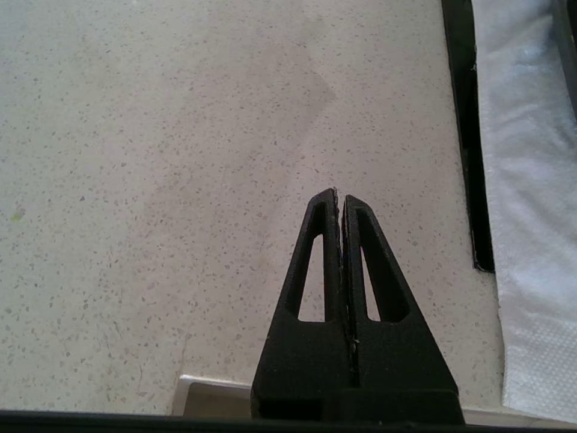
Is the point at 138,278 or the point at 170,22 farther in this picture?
the point at 170,22

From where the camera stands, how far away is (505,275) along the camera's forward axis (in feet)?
1.016

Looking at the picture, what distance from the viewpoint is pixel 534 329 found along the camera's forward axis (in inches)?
11.42

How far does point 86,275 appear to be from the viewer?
0.312m

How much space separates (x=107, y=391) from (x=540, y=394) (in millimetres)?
304

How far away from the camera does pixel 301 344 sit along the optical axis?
0.266 ft

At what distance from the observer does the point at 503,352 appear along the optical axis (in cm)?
28.6

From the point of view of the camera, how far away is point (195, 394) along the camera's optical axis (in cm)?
27.0

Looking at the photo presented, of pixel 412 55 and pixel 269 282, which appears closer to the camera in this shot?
pixel 269 282

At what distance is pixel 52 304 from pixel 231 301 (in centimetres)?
13.6

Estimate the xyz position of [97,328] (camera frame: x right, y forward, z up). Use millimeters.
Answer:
(-142, 292, -83)

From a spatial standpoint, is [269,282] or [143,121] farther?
[143,121]

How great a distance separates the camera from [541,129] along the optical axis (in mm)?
372

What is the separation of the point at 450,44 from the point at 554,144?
176mm

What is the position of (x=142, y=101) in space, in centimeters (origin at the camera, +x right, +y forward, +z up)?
(-14.9, 40.4, 11.7)

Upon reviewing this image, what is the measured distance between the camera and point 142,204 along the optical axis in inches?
13.52

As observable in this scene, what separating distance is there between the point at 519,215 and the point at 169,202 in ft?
0.992
